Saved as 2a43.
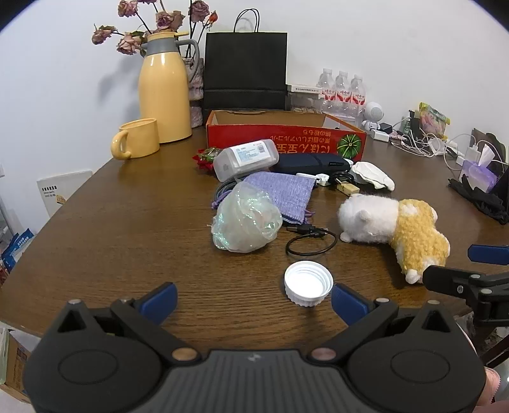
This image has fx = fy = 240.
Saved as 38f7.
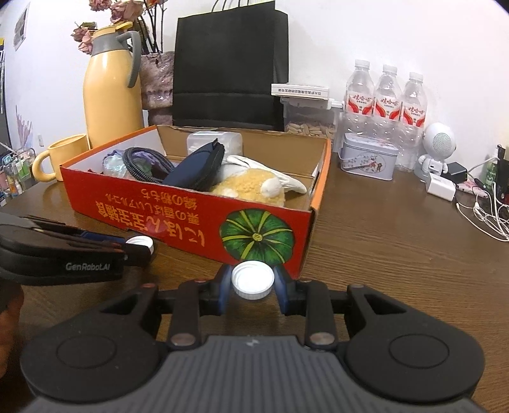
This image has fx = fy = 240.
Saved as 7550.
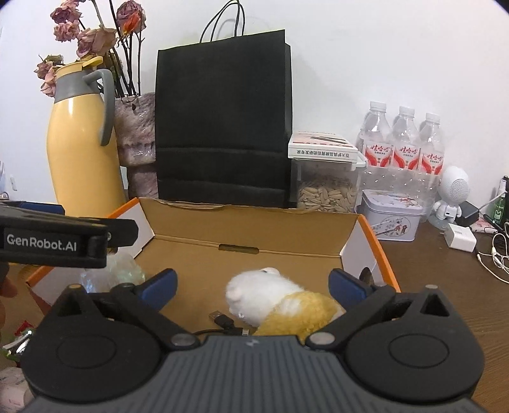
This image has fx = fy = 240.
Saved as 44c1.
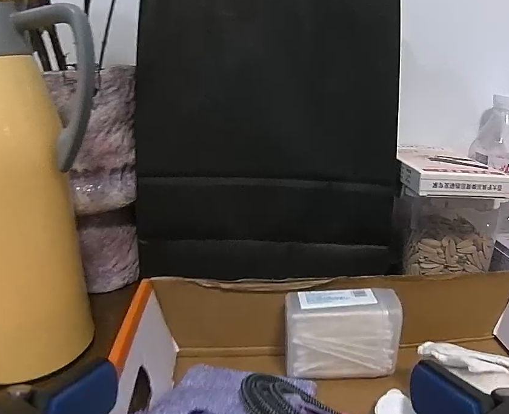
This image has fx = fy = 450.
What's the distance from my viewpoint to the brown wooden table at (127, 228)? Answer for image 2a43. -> 26.6 cm
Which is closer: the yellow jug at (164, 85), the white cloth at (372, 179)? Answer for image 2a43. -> The white cloth
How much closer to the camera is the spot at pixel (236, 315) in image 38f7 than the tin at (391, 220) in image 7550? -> 17.9 cm
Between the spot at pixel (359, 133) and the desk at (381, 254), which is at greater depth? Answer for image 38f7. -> The spot at pixel (359, 133)
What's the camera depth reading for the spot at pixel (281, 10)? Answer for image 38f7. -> 40.3 cm
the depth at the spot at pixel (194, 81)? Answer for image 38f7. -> 46.3 cm
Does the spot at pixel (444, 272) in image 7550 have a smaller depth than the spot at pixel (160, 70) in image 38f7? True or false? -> True
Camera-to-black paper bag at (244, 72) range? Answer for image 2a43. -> 60.7 cm
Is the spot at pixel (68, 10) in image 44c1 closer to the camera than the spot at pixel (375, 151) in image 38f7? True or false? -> True
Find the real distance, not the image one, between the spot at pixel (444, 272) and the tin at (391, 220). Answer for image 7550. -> 12.8 cm
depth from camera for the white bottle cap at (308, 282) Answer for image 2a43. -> 19.3 cm
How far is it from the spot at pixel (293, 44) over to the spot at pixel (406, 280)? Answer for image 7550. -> 46.1 cm
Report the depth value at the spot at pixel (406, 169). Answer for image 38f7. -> 44.2 cm
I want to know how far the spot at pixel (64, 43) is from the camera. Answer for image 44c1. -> 44.8 cm
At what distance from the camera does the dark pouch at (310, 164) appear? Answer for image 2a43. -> 37.3 cm
